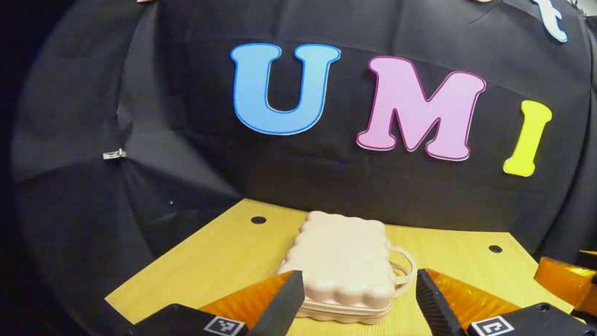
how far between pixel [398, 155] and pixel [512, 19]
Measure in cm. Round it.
72
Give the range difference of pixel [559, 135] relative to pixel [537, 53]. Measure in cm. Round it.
7
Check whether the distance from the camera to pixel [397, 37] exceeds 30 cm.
yes
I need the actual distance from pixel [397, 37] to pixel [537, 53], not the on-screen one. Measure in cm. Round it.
53
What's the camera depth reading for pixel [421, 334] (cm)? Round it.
37
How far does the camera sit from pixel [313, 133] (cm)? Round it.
74
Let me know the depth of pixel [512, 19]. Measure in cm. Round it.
37
